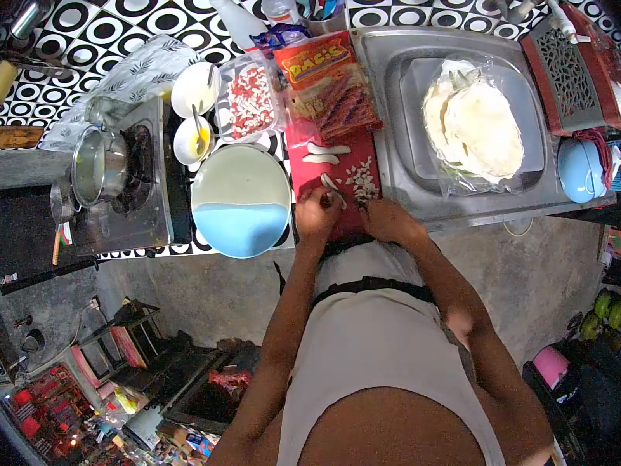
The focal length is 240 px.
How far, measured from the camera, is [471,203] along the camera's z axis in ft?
1.43

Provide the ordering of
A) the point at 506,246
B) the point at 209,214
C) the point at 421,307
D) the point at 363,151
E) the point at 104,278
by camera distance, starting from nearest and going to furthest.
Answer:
the point at 421,307 → the point at 363,151 → the point at 209,214 → the point at 506,246 → the point at 104,278

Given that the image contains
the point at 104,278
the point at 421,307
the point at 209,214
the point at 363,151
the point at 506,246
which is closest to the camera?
the point at 421,307

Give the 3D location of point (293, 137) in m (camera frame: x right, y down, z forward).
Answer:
(-0.037, -0.203, 0.480)

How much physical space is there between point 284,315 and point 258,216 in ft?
0.79

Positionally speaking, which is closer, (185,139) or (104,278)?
(185,139)

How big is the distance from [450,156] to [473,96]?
145mm

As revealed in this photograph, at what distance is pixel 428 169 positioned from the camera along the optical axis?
0.50m

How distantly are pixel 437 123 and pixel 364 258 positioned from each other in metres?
0.30

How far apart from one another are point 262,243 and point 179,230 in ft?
0.84

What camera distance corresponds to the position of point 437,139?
381mm

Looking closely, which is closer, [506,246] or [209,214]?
[209,214]

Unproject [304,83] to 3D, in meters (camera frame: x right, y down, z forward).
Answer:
(-0.012, -0.291, 0.400)

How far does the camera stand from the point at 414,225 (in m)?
0.36

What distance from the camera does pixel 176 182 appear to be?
0.55 m

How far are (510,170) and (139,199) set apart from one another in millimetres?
850

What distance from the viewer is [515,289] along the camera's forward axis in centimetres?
112.8

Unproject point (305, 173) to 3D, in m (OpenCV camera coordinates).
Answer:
(-0.010, -0.127, 0.503)

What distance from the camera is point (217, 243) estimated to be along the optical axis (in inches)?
22.17

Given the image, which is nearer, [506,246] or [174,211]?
[174,211]

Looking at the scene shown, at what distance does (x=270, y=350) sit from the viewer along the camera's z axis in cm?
36.6

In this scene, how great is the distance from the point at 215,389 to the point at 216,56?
155.9 cm

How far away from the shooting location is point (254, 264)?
1.48m
